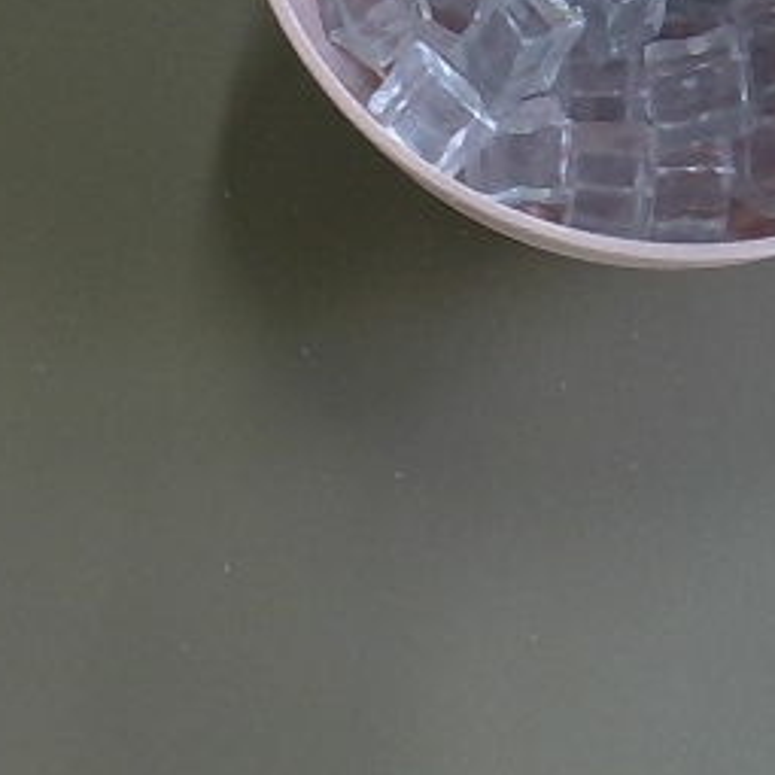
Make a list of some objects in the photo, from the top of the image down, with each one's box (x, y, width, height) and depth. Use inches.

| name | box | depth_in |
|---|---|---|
| clear plastic ice cube | [641, 24, 110, 128] | 13.3 |
| clear plastic ice cube | [368, 36, 127, 140] | 13.1 |
| clear plastic ice cube | [553, 52, 91, 70] | 13.4 |
| clear plastic ice cube | [465, 97, 106, 110] | 13.4 |
| clear plastic ice cube | [565, 122, 85, 115] | 13.4 |
| clear plastic ice cube | [647, 140, 88, 103] | 13.2 |

